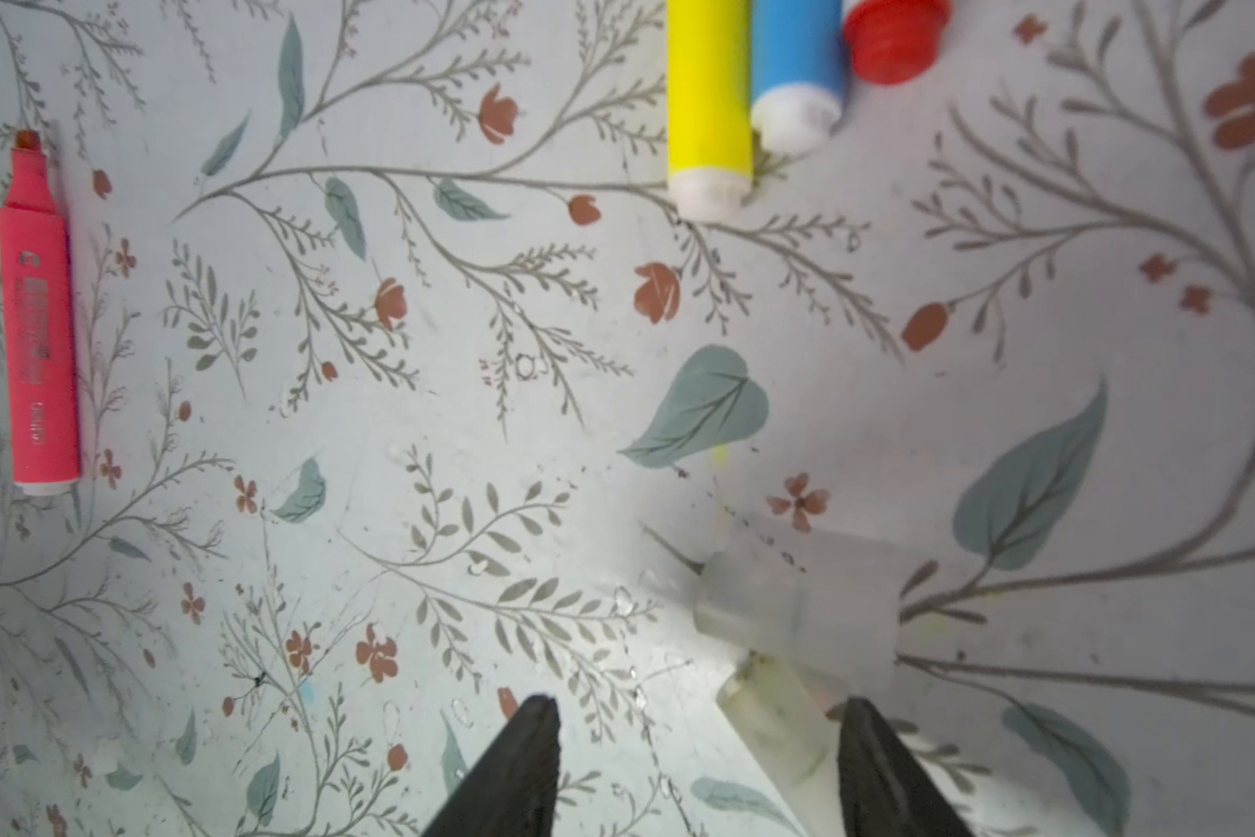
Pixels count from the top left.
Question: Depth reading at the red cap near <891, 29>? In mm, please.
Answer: about 80 mm

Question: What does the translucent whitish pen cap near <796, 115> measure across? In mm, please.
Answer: about 15 mm

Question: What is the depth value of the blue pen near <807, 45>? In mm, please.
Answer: about 84 mm

